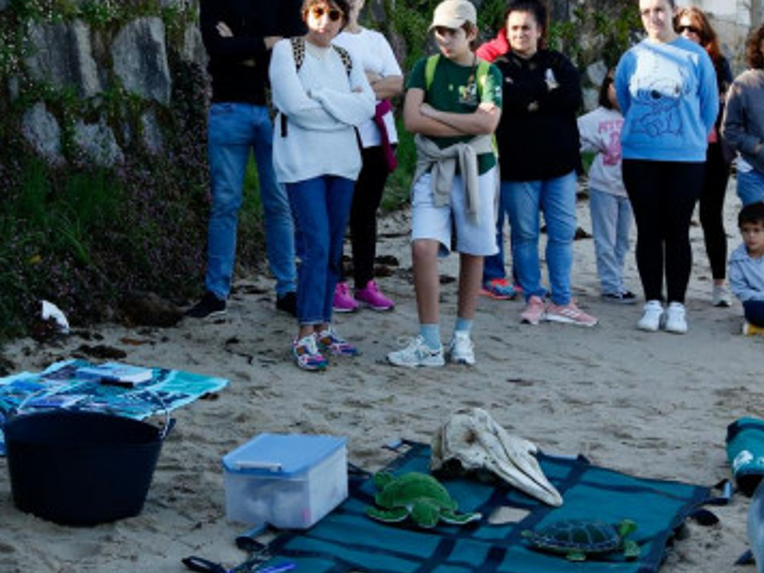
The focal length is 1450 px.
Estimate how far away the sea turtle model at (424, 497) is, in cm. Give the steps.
Edges: (373, 501), (481, 516)
Physical size ≈ 32.9 cm
Size in pixels = √((481 − 373)² + (516 − 501)²) = 109 px
Depth = focal length × physical size / size in pixels = 1450 × 32.9 / 109 = 437.7 cm
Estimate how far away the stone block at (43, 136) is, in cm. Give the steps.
Edges: (26, 109), (60, 160)
Physical size ≈ 31.8 cm
Size in pixels = √((60 − 26)² + (160 − 109)²) = 61 px
Depth = focal length × physical size / size in pixels = 1450 × 31.8 / 61 = 755.9 cm
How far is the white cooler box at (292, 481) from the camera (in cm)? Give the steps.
Edges: (222, 481), (348, 481)
Physical size ≈ 37.2 cm
Size in pixels = 348 − 222 = 126 px
Depth = focal length × physical size / size in pixels = 1450 × 37.2 / 126 = 428.1 cm
